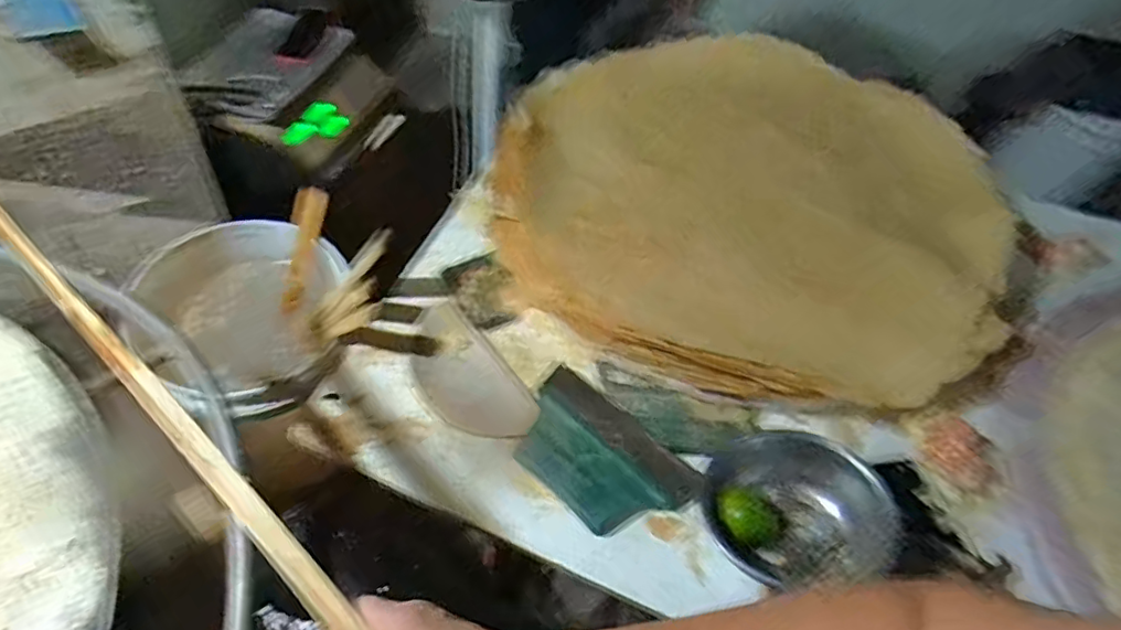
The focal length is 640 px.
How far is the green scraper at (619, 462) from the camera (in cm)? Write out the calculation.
Edges: (539, 388), (683, 507)
Actual span: about 19.9 cm
Span in pixels = sqrt((683 - 539)^2 + (507 - 388)^2) = 187 px
Depth = focal length * actual span / span in pixels = 640 * 19.9 / 187 = 68.1 cm
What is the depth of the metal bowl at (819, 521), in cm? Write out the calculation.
Edges: (701, 513), (902, 514)
Actual span: about 19.5 cm
Span in pixels = sqrt((902 - 701)^2 + (514 - 513)^2) = 201 px
Depth = focal length * actual span / span in pixels = 640 * 19.5 / 201 = 62.1 cm
